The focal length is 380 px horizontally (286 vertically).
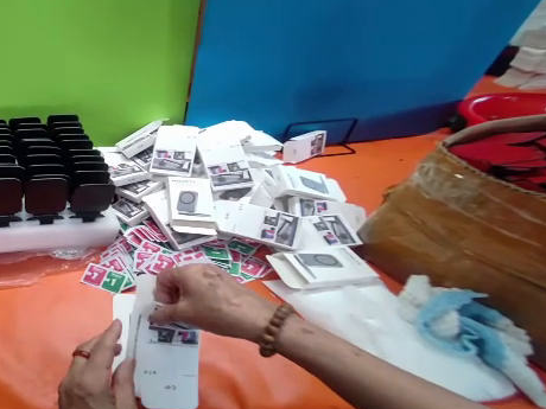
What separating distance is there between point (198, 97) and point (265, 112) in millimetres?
158

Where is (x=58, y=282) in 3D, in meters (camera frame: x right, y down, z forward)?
(-0.270, 0.154, 0.484)

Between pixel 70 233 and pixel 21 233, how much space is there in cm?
7.3

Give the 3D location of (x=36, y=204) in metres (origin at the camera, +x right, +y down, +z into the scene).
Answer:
(-0.295, 0.010, 0.454)

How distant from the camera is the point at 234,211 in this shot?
0.602 m

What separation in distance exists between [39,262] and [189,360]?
262 millimetres

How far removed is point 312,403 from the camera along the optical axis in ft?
1.582

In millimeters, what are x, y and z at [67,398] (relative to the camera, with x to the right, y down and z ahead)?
(-142, 199, 273)

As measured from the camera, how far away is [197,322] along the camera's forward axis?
1.096ft

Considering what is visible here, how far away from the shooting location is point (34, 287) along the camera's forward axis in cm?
46.3

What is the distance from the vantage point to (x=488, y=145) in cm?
59.3

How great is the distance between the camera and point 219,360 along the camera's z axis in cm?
47.5

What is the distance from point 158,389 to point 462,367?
1.037ft

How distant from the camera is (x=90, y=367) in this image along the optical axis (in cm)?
29.5

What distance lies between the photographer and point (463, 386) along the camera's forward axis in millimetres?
537

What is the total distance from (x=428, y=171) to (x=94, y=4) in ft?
1.797

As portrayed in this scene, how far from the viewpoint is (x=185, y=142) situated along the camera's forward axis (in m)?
0.612
